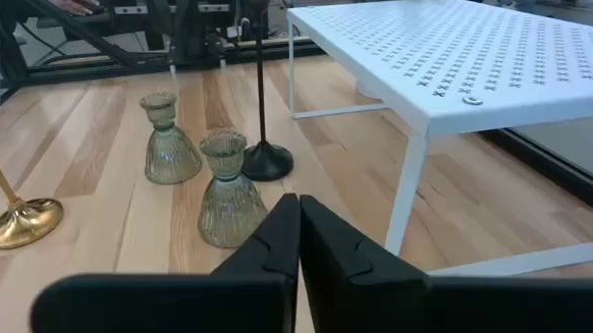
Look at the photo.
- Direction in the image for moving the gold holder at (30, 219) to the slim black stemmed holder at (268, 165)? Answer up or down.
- up
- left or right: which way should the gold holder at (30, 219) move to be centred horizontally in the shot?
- right
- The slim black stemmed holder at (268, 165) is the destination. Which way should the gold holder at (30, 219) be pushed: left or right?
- right
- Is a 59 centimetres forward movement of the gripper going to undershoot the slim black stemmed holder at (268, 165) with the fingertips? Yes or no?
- no
